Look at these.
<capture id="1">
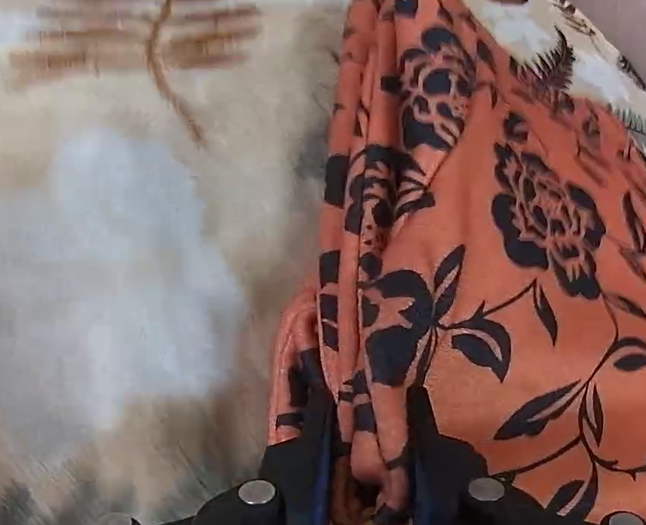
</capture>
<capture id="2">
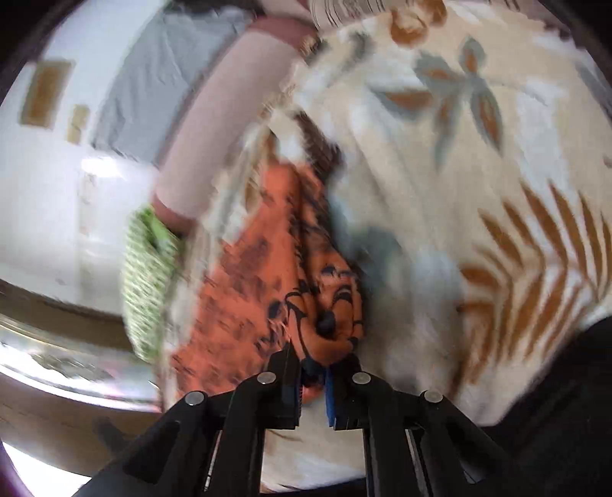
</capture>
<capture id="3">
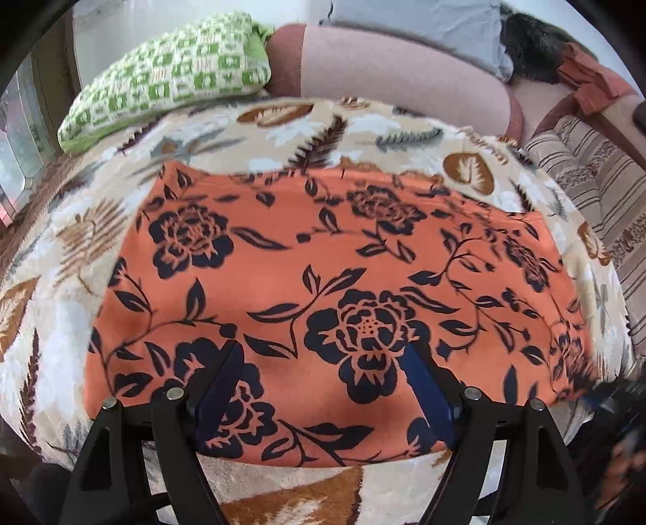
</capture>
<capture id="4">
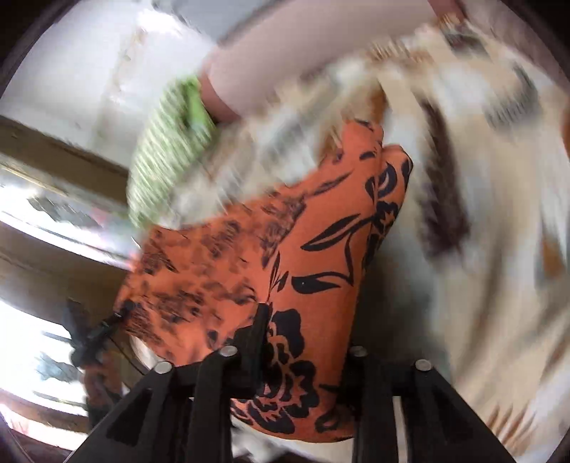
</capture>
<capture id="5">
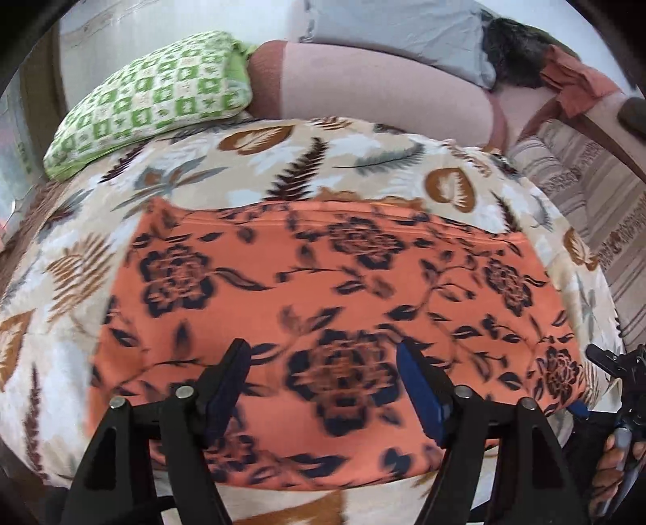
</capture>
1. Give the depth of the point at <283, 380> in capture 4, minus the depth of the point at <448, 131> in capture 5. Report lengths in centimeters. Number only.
-47.3
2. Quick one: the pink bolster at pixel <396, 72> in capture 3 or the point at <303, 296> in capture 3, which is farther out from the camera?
pink bolster at pixel <396, 72> in capture 3
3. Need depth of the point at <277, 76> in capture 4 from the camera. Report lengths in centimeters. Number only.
41.1
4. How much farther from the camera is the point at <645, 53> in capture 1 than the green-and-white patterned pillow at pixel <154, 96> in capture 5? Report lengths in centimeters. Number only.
23.7
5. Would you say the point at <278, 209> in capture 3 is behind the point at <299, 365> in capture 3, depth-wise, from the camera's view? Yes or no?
Yes.
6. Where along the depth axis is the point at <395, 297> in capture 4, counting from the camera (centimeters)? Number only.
16.2
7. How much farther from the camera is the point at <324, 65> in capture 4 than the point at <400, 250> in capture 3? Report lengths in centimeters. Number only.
17.4
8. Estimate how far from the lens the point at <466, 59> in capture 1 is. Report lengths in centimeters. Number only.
18.7
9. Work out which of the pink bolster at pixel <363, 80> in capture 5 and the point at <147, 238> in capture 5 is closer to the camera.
point at <147, 238> in capture 5
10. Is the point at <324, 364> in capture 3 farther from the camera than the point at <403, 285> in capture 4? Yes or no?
No.
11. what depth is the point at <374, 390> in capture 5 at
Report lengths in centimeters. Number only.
14.4
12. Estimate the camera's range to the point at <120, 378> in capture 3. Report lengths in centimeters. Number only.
10.9
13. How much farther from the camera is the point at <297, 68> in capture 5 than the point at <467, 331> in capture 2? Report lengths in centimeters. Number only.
33.1
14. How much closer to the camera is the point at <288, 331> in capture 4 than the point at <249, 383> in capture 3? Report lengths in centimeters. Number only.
4.5
